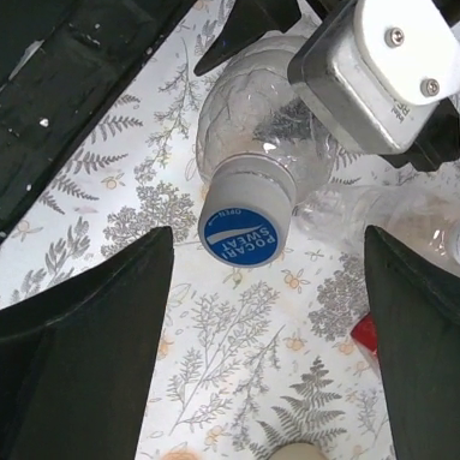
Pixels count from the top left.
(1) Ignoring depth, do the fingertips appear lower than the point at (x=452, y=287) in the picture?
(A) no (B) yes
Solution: A
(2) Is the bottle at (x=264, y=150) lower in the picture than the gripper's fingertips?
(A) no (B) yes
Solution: A
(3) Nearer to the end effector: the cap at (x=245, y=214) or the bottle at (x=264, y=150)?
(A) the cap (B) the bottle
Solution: A
